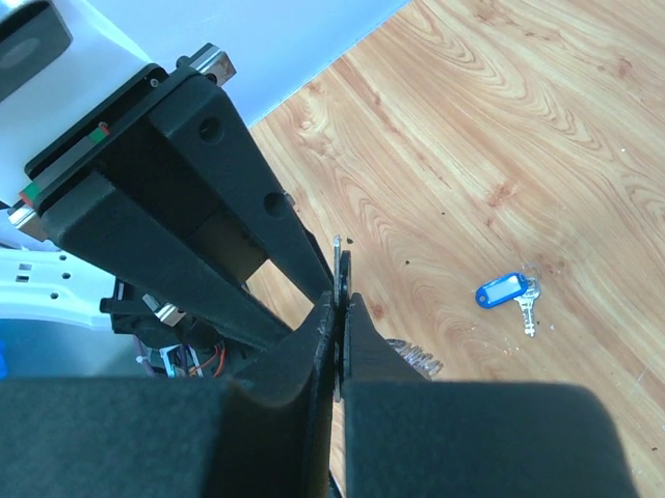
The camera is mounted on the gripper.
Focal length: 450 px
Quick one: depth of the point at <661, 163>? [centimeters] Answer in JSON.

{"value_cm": 38.1}

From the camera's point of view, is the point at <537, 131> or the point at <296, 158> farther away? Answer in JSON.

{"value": "point at <296, 158>"}

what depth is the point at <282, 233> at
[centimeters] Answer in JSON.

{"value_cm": 15.5}

